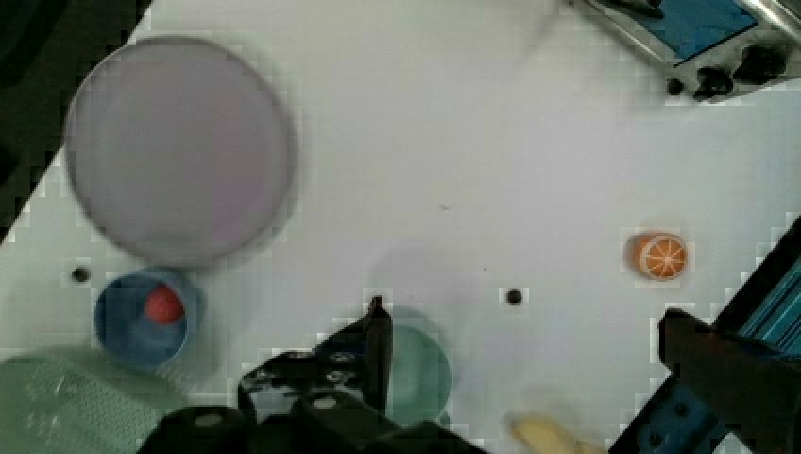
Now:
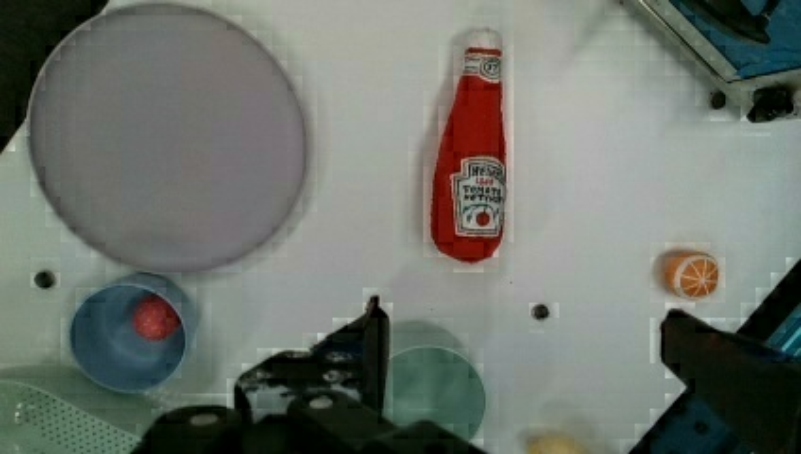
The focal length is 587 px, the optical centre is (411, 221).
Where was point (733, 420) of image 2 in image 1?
on the gripper
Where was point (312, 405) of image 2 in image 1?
on the gripper
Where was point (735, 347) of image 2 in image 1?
on the gripper
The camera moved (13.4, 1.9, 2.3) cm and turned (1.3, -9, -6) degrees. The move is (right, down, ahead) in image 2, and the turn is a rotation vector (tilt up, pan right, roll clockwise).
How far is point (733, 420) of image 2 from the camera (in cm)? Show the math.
In image 1: it moves with the camera, so can't triangulate
Estimated depth ≈ 13.7 cm
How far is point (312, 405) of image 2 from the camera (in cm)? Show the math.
In image 1: it moves with the camera, so can't triangulate
Estimated depth ≈ 10.2 cm
